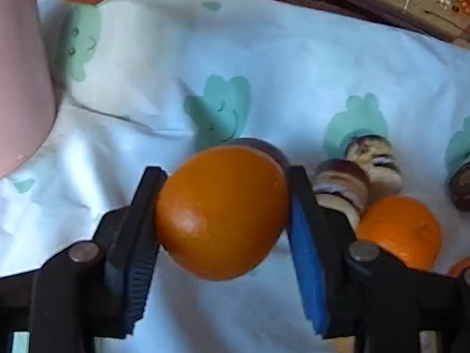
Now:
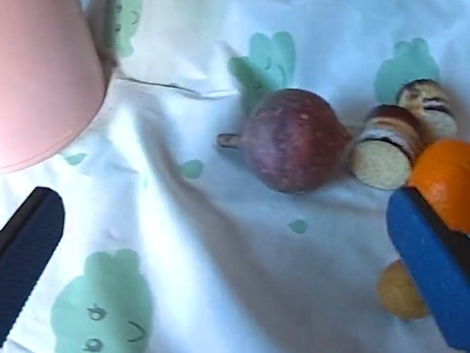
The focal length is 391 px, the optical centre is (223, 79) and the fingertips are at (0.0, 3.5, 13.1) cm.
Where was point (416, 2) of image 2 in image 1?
[371, 59]
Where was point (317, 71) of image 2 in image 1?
[270, 119]
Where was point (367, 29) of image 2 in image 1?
[322, 81]
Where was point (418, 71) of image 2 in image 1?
[368, 126]
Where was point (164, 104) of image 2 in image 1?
[116, 137]
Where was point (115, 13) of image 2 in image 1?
[71, 35]
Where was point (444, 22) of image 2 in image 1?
[397, 79]
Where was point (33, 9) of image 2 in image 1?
out of view
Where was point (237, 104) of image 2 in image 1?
[189, 145]
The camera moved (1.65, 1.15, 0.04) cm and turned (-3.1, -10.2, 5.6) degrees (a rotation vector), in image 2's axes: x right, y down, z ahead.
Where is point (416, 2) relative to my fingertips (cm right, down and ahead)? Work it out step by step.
In image 1: (371, 59)
Lens distortion: too large to triangulate
Estimated depth ≈ 23.9 cm
Right of the camera ≈ 13.1 cm
Down from the camera ≈ -5.2 cm
From the fingertips = (right, down, depth) - fingertips = (13.1, -5.2, 23.9) - (0.0, 3.5, 13.1) = (13.1, -8.7, 10.8) cm
Between the fingers? no
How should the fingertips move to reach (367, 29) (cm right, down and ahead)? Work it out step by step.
In image 1: (322, 81)
Lens distortion: too large to triangulate
Estimated depth ≈ 24.1 cm
Right of the camera ≈ 9.4 cm
Down from the camera ≈ -3.2 cm
From the fingertips = (right, down, depth) - fingertips = (9.4, -3.2, 24.1) - (0.0, 3.5, 13.1) = (9.4, -6.7, 11.0) cm
Between the fingers? no
